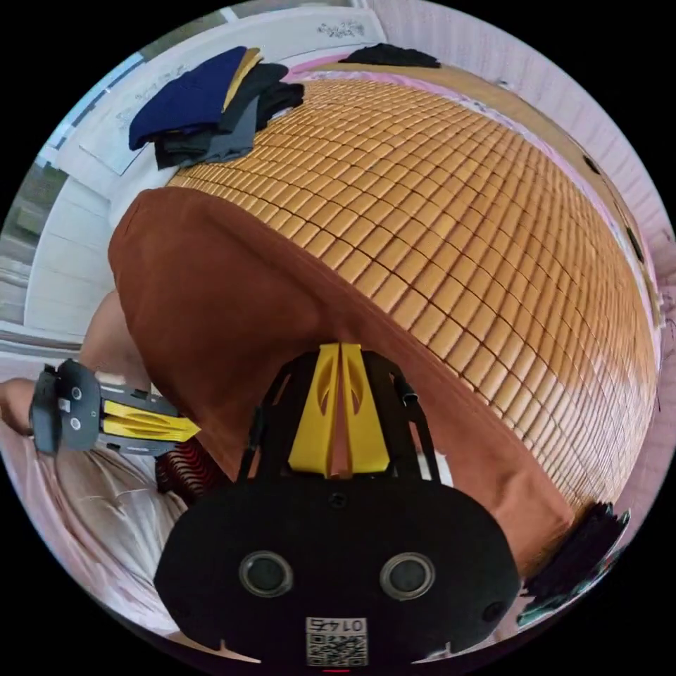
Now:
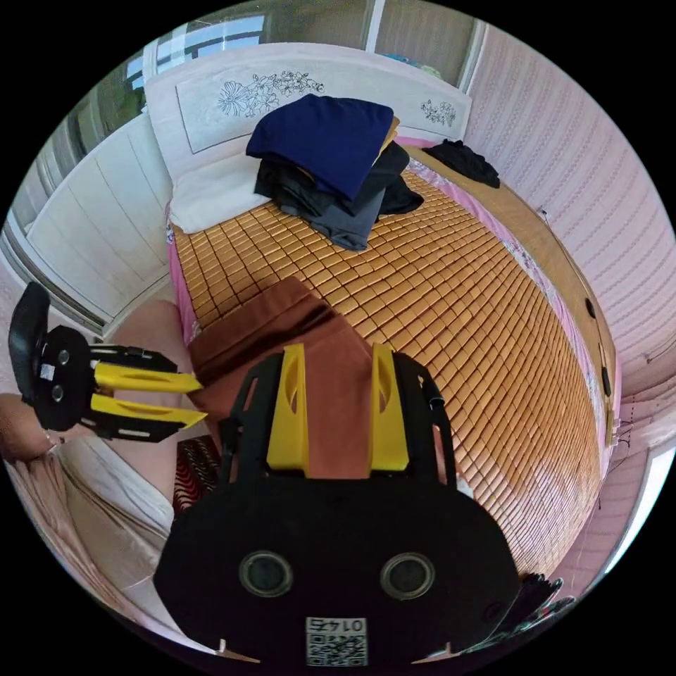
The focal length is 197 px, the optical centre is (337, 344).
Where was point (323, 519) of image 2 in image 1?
on the gripper
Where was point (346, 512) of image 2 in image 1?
on the gripper
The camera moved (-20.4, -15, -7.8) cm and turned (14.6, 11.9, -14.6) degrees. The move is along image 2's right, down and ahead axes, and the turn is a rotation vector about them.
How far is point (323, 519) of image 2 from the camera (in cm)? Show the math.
Match in image 1: it moves with the camera, so can't triangulate
Depth by eye: about 4.0 cm
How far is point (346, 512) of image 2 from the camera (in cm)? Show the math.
Match in image 1: it moves with the camera, so can't triangulate
Depth by eye: about 4.1 cm
